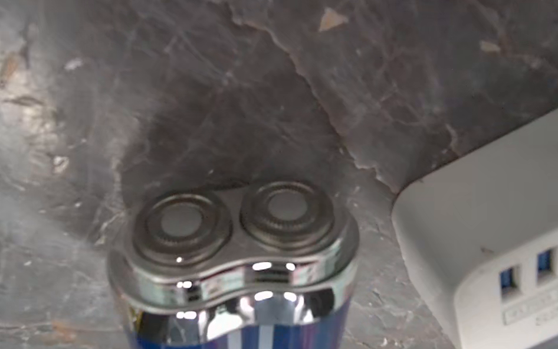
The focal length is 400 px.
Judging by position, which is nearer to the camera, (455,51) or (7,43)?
(7,43)

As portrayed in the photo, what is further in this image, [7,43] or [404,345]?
[404,345]

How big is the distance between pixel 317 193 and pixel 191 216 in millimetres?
29

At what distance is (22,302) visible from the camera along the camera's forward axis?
0.104 metres

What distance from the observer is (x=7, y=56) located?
7.3 centimetres

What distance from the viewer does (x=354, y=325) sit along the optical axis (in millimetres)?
148

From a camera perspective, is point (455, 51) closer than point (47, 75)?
No

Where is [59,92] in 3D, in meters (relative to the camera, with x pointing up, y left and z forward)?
(0.016, 0.046, 0.079)

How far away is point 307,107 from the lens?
0.315 feet

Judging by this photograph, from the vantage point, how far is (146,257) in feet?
0.252

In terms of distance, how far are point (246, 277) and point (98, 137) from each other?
0.044m

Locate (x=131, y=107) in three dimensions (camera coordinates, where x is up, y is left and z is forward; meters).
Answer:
(0.014, 0.032, 0.085)

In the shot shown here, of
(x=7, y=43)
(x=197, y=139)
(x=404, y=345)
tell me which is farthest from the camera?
(x=404, y=345)

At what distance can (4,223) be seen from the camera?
91 millimetres

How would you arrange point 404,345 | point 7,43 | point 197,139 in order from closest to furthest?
point 7,43, point 197,139, point 404,345

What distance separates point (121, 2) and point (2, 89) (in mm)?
29

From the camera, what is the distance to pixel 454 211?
4.16 inches

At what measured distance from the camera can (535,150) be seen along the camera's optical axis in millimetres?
109

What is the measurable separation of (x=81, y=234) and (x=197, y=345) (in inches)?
1.65

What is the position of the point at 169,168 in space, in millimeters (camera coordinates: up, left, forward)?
(1, 27, 95)

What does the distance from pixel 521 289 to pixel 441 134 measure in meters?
0.041

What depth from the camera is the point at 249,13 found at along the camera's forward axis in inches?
3.20
